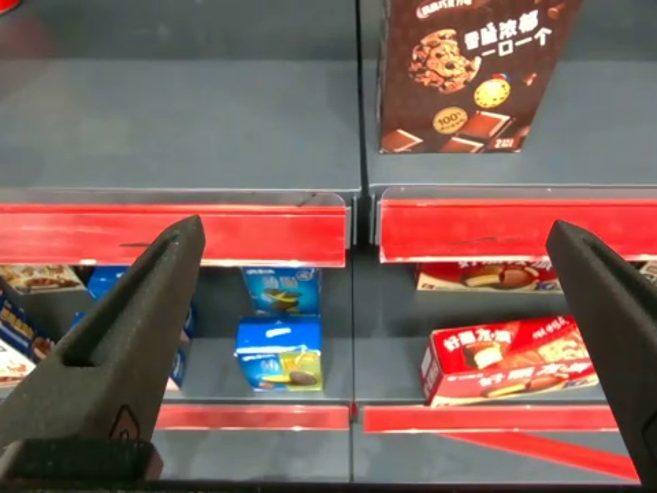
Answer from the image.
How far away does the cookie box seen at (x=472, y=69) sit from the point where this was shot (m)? ~0.235 metres.
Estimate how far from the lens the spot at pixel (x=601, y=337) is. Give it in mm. ~94 millimetres.
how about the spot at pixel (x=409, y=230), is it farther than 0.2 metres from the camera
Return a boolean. True
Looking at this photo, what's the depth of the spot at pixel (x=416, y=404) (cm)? ~58.0 centimetres.
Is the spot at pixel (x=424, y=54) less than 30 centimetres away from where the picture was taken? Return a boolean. True
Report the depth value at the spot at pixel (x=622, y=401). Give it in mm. ~87 millimetres.
